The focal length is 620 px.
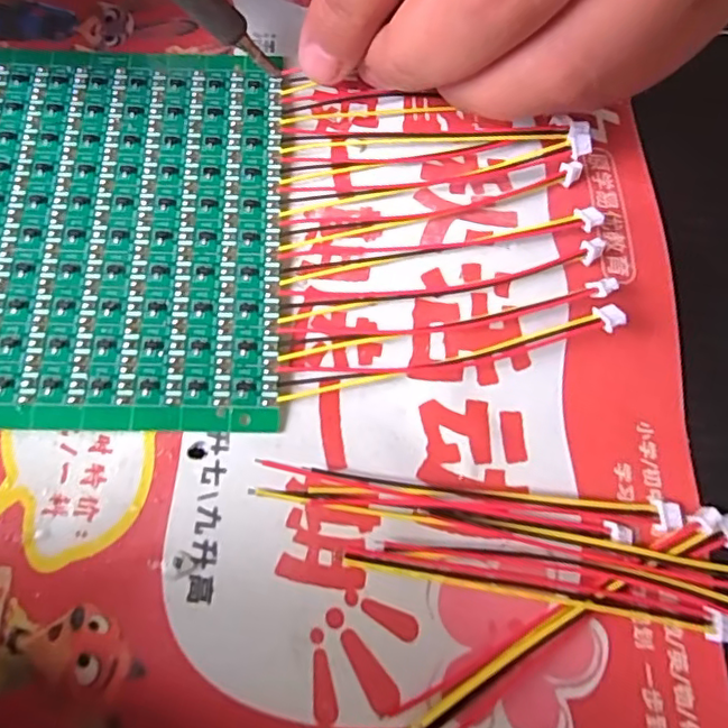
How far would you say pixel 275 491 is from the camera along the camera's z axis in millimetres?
129

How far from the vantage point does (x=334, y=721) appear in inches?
4.74

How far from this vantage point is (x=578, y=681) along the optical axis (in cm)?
13.4

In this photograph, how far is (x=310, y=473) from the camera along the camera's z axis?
0.428 ft

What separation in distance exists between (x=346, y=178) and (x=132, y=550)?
0.301 ft

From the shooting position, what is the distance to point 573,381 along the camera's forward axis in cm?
14.3

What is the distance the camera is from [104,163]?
138 mm

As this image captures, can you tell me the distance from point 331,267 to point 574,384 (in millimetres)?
57

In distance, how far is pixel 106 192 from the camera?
0.14 meters

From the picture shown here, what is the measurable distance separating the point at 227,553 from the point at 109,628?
2.5 cm

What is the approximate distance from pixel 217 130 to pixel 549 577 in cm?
12.0

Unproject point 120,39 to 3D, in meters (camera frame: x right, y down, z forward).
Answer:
(-0.067, -0.089, 0.151)

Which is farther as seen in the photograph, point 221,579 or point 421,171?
point 421,171

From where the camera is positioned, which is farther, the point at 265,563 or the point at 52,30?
the point at 52,30

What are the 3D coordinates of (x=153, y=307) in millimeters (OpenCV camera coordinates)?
(-47, -13, 133)

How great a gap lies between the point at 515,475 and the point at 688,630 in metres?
0.04

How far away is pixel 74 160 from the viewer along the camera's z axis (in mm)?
137

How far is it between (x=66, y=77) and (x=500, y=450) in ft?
0.45

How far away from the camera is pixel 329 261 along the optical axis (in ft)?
0.47

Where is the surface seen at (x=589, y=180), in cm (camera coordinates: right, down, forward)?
(5.3, -4.6, 15.1)
